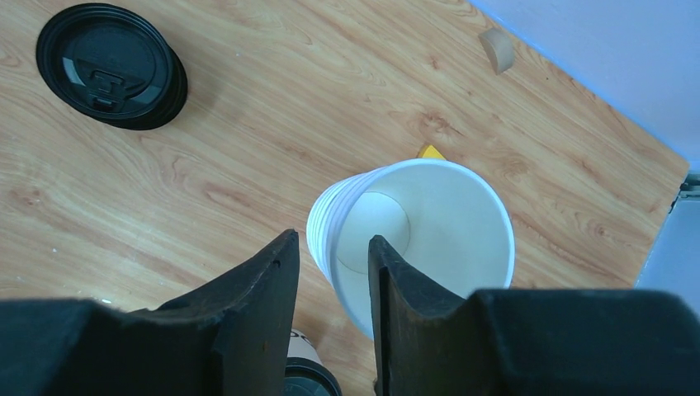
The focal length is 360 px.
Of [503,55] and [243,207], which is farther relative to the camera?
[503,55]

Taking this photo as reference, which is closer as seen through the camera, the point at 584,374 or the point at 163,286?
the point at 584,374

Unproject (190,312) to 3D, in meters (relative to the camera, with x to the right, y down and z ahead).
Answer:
(-0.030, 0.022, 0.067)

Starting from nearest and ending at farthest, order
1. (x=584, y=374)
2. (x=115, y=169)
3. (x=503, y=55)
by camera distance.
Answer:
(x=584, y=374), (x=115, y=169), (x=503, y=55)

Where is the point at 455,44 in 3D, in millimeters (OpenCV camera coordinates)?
(131, -183, 424)

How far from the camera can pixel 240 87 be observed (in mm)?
378

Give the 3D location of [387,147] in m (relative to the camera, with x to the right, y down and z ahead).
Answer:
(0.048, -0.057, 0.412)

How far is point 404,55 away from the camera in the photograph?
16.25 inches

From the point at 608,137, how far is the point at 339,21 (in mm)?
387

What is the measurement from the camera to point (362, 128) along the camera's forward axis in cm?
40.5

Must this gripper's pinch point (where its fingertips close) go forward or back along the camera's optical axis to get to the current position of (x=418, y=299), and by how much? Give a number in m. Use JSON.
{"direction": "back", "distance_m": 0.071}

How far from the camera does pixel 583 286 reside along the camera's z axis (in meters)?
0.471

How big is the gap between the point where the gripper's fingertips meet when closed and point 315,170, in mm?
253

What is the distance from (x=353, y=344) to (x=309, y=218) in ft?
0.522

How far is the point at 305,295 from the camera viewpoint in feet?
1.305

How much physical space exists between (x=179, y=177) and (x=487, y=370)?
0.386 meters

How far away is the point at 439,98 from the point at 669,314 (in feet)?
1.369

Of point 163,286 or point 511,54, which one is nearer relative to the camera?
point 163,286

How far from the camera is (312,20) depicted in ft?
1.281

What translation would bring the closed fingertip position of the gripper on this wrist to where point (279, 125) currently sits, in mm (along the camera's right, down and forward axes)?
(-67, -95, 238)

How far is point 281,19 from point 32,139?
27.5 centimetres

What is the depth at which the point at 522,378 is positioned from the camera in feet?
0.097

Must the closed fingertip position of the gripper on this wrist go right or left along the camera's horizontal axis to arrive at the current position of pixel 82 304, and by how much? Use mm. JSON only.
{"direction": "left", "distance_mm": 21}

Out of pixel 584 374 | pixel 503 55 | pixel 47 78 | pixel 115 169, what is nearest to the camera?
pixel 584 374

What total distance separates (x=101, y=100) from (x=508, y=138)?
43.1 cm

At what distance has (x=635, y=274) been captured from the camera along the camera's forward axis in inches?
19.19

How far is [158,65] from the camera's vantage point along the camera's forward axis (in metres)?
0.300
